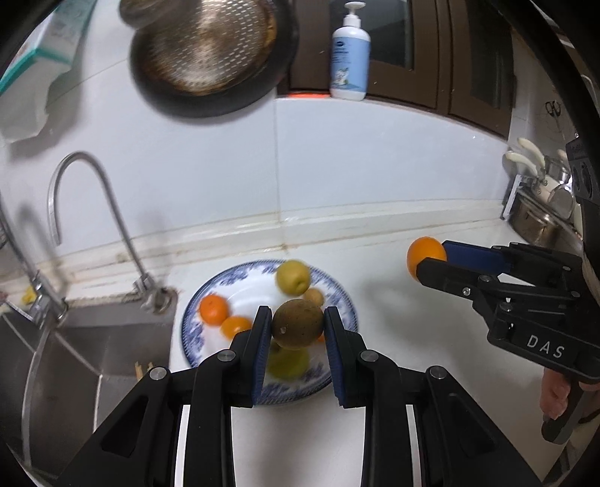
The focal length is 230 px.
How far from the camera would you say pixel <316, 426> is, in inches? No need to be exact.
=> 7
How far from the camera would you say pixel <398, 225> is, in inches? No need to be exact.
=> 17
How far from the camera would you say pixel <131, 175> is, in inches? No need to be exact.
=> 10
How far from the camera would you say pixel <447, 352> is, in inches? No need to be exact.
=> 9
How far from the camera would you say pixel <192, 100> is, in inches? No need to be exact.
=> 8
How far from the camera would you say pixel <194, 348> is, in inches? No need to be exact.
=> 9
